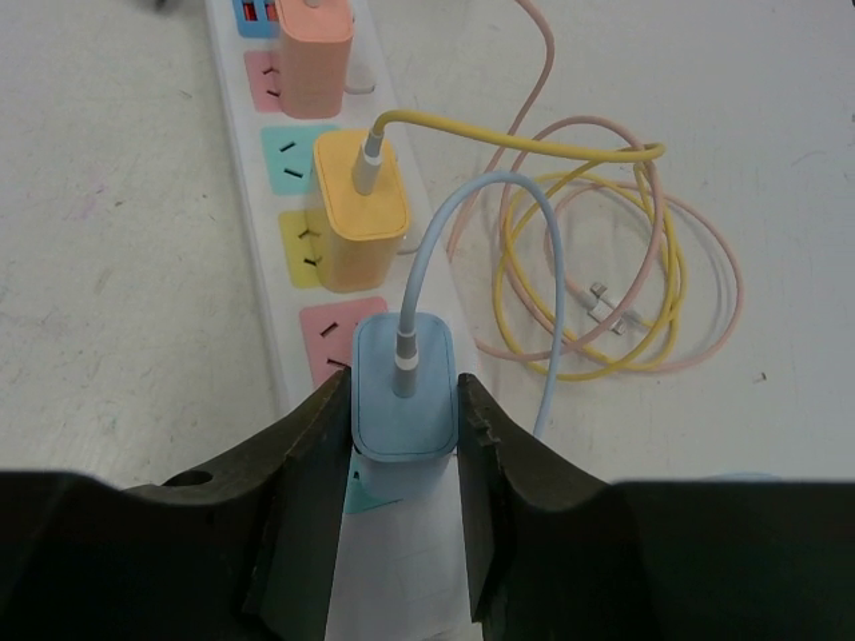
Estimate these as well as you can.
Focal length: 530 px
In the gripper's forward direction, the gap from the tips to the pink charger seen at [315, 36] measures twelve centimetres.
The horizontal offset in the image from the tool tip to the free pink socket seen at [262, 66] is seven centimetres to the left.
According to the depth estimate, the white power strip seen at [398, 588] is seventeen centimetres from the camera.
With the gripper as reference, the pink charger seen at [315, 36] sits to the left.
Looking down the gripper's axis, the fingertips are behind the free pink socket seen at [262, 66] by fifteen centimetres.
